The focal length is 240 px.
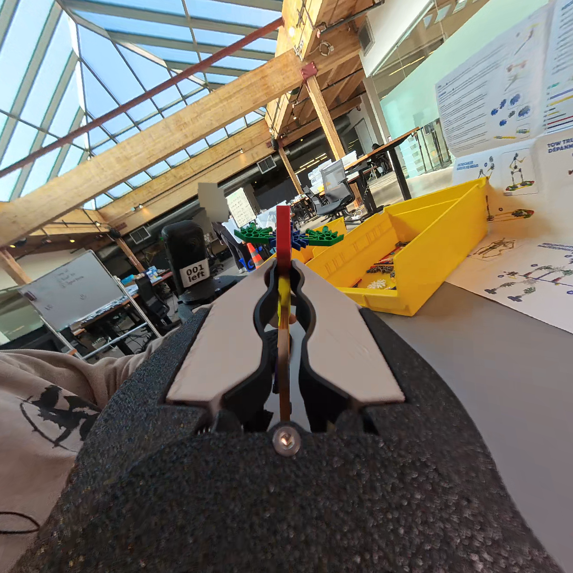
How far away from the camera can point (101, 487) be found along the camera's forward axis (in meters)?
0.048

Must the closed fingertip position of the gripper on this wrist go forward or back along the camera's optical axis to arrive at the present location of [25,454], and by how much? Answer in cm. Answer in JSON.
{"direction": "forward", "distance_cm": 6.6}

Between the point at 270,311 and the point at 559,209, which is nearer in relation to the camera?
the point at 270,311

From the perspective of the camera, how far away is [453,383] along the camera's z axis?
237 mm

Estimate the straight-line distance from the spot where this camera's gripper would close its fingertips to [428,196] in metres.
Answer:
0.488

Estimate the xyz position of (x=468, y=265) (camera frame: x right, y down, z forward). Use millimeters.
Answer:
(298, -34, 394)

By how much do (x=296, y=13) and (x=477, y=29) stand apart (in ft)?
9.678

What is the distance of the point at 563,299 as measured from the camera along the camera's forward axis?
0.846ft

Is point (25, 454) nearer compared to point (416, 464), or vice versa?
point (416, 464)

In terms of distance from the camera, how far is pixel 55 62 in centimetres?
498.3

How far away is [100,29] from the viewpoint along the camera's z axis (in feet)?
16.340

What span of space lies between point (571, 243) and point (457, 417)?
1.439 ft

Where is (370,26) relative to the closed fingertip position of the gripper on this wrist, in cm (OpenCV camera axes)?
(158.3, -490.4, 439.3)

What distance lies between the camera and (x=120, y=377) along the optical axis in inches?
15.43

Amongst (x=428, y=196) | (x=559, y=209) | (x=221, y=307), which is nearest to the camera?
(x=221, y=307)

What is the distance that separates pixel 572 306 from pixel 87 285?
3.604m

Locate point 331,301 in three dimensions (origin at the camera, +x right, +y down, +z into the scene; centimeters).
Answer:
(1.9, 0.6, 10.0)

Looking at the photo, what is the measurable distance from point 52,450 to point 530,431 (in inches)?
16.40

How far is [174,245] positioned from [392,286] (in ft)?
1.206

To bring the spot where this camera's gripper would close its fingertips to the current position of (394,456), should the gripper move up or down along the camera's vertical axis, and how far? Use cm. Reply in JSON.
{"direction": "down", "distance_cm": 4.9}

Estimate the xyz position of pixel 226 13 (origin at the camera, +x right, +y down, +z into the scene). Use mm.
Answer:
(-1242, -5602, 4940)

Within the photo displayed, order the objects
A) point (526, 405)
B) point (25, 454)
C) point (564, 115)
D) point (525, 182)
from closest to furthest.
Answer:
point (526, 405)
point (25, 454)
point (564, 115)
point (525, 182)

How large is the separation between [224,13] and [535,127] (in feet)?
23.892

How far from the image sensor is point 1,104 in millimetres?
4739

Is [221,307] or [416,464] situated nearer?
[416,464]

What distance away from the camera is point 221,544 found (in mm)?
39

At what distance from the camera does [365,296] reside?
37.5 cm
